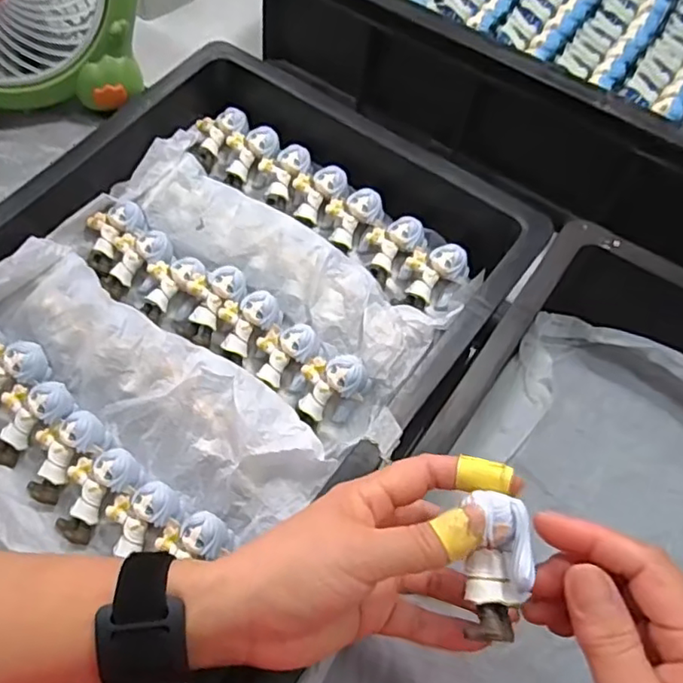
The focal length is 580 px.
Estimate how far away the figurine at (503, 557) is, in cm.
24.8
